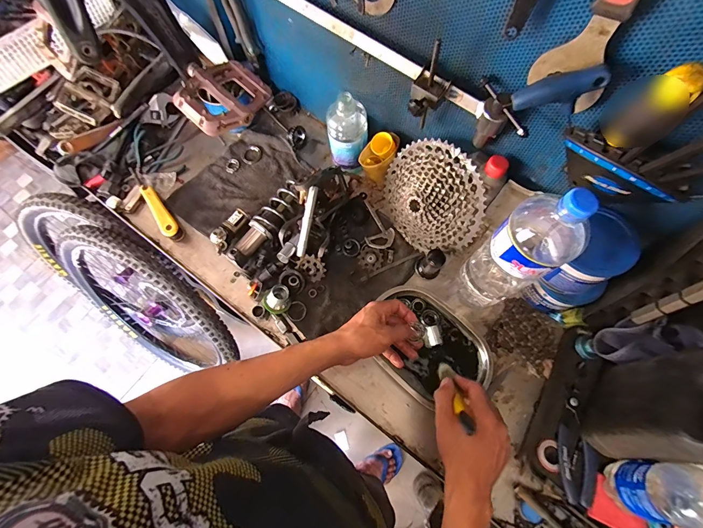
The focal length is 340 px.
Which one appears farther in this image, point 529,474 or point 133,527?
point 529,474

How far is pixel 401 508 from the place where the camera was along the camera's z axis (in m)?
1.20

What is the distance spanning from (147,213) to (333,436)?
1.01 metres

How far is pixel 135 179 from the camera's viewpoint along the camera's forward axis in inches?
27.61

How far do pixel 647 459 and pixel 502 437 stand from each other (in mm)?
170

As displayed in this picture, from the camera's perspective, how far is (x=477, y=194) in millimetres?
523

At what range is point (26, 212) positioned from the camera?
1.01 m

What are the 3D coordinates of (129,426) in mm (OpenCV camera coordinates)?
(-213, 156, 328)

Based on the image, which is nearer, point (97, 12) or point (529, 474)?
point (529, 474)

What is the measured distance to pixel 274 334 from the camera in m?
0.60

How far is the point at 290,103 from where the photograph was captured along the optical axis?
0.75m

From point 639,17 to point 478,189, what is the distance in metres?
0.25

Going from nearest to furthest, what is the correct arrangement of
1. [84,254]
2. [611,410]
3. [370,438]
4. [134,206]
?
[611,410], [134,206], [84,254], [370,438]

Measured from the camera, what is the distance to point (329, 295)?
0.62 m

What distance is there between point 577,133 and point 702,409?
1.063 ft

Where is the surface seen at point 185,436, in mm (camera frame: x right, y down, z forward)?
(-185, 192, 380)

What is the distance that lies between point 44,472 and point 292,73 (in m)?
0.70

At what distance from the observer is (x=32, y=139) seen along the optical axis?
0.77 meters

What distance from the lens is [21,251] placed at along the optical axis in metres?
1.57

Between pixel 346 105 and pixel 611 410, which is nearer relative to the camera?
pixel 611 410

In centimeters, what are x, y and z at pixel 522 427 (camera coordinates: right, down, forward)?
(27.5, 26.3, 54.9)

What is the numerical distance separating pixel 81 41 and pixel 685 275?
785 mm

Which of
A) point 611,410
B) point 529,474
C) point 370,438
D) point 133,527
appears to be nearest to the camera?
point 133,527
